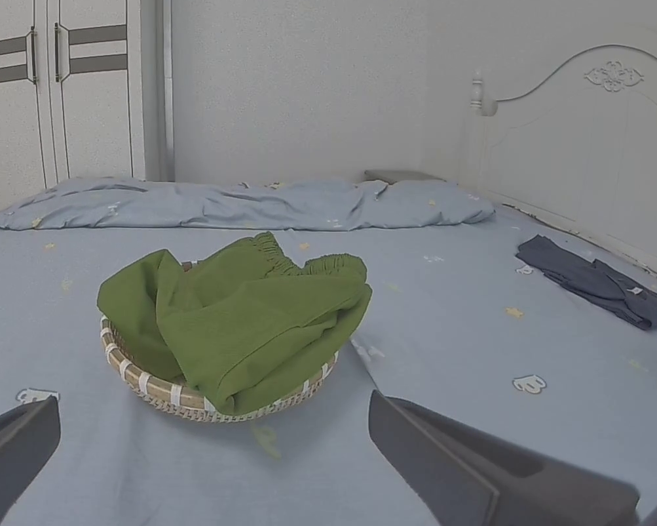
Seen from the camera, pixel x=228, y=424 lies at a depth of 12 in.
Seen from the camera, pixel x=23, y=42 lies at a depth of 31 in.
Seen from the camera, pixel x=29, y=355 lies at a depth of 12 in.
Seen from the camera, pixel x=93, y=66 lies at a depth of 38 in.
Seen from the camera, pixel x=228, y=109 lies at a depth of 66 in.
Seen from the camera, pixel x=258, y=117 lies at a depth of 69 in.
